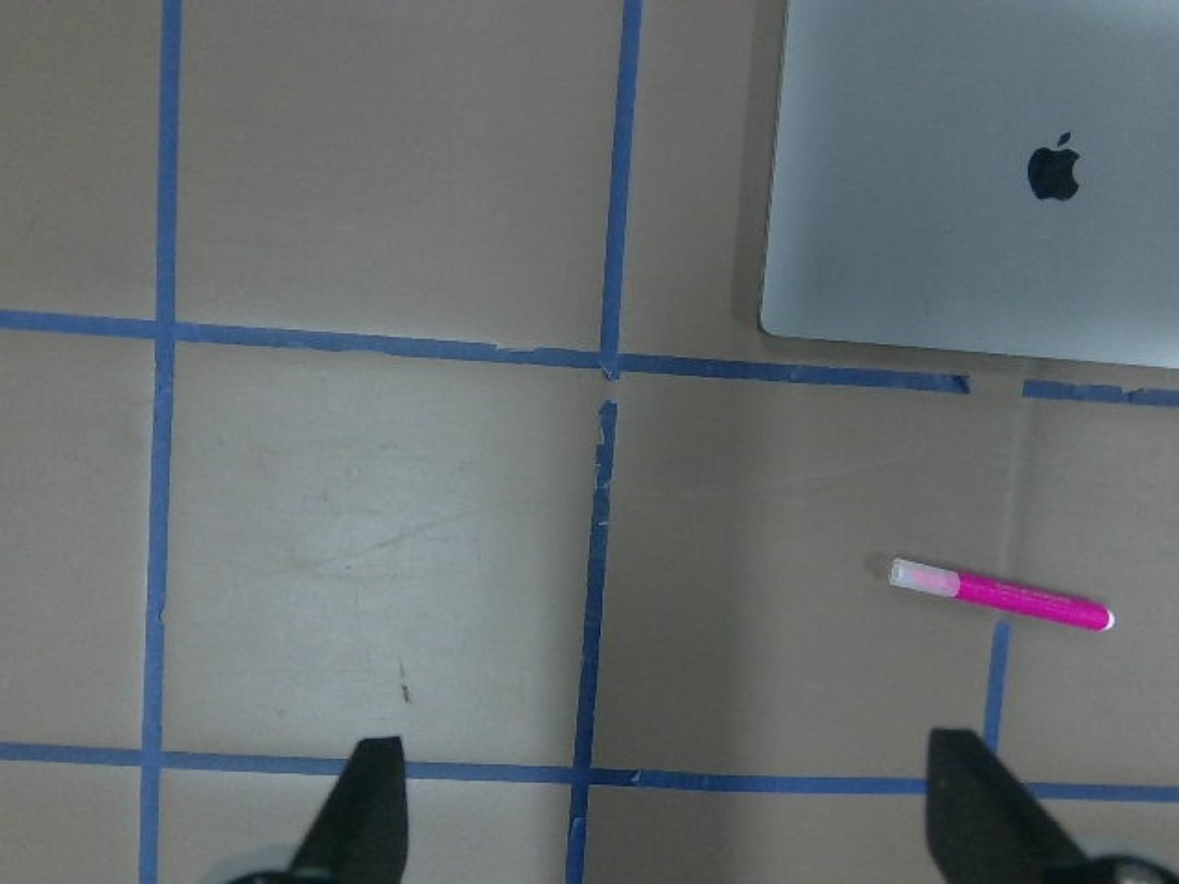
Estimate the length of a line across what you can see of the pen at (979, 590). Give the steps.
Real span ≈ 13.6 cm
Endpoints: (890, 570), (1113, 621)
Span in pixels = √((1113 − 890)² + (621 − 570)²) = 229 px
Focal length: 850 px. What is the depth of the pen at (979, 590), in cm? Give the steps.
Distance = focal length × real span ÷ span in pixels = 850 × 13.6 ÷ 229 = 50.5 cm
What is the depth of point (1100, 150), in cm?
47.2
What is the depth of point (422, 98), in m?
0.457
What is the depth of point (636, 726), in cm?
49.5
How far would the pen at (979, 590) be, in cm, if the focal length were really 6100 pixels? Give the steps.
Distance = focal length × real span ÷ span in pixels = 6100 × 13.6 ÷ 229 = 362.3 cm
